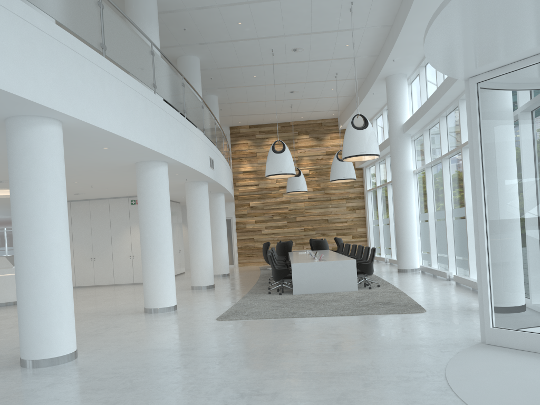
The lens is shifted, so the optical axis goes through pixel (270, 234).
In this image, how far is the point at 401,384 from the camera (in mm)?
4283

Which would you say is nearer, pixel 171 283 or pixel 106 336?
pixel 106 336

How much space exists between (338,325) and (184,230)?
16329mm

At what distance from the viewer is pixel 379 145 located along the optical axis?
17.7 metres

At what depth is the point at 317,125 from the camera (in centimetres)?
2206

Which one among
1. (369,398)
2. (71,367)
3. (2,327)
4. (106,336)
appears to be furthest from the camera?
(2,327)

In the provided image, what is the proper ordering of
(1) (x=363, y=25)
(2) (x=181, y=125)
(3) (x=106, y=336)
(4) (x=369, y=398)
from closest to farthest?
(4) (x=369, y=398) < (3) (x=106, y=336) < (2) (x=181, y=125) < (1) (x=363, y=25)

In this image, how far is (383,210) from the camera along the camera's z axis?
19915 mm

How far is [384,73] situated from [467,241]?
6.38 metres

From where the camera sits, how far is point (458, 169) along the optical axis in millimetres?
11409

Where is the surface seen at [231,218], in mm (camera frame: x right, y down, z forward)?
(-1835, -783, 22443)

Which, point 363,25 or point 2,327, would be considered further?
point 363,25

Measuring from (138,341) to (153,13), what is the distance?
673cm

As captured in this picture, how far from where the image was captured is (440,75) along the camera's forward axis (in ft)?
39.8

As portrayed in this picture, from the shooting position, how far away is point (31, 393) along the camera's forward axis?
474 cm

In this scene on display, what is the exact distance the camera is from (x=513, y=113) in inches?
201

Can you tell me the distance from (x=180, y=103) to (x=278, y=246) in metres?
8.71

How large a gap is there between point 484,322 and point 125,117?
5.90 meters

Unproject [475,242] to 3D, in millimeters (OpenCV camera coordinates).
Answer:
(2449, 94, 5562)

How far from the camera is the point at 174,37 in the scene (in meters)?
12.1

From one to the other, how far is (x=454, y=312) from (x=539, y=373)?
325 centimetres

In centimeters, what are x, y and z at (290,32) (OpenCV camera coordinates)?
(55, -531, 1229)

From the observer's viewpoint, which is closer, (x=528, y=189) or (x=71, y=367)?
(x=528, y=189)
